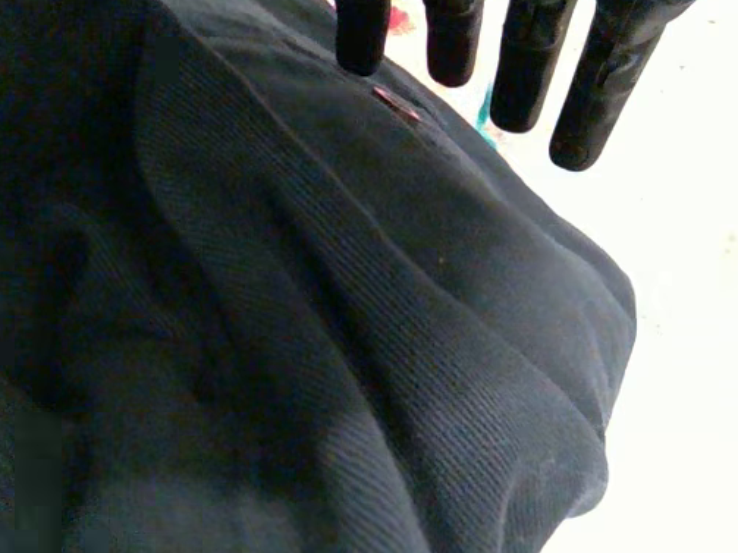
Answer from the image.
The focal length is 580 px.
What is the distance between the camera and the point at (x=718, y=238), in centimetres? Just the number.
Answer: 60.5
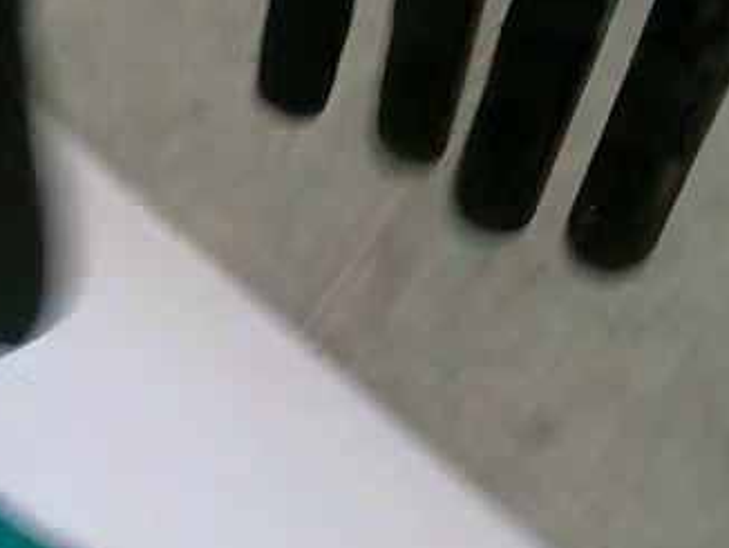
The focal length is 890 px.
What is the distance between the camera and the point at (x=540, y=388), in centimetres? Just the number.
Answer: 69.6
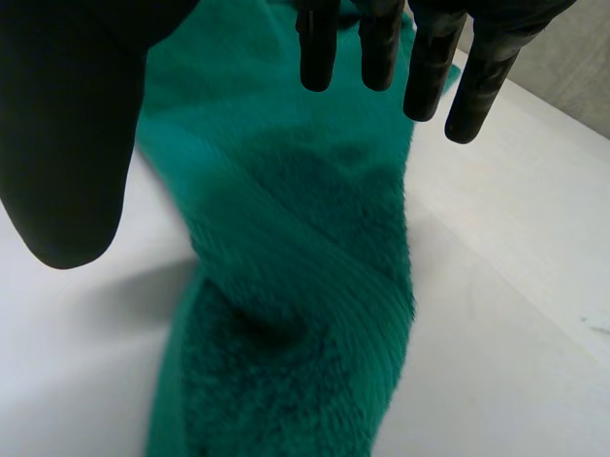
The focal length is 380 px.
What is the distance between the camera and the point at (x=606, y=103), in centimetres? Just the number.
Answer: 58.6
